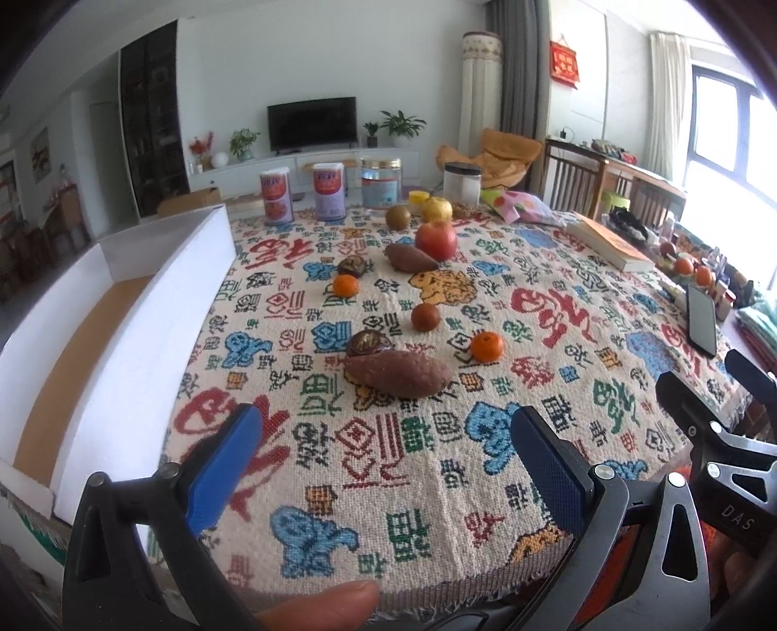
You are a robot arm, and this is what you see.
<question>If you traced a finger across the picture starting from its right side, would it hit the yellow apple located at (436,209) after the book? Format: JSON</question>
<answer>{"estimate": "yes"}</answer>
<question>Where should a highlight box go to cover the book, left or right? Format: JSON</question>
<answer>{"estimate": "right"}</answer>
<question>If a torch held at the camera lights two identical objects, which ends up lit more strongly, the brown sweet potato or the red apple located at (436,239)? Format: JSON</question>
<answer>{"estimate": "the brown sweet potato"}</answer>
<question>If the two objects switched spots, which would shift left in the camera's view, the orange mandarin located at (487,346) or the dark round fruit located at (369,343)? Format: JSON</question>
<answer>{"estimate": "the orange mandarin"}</answer>
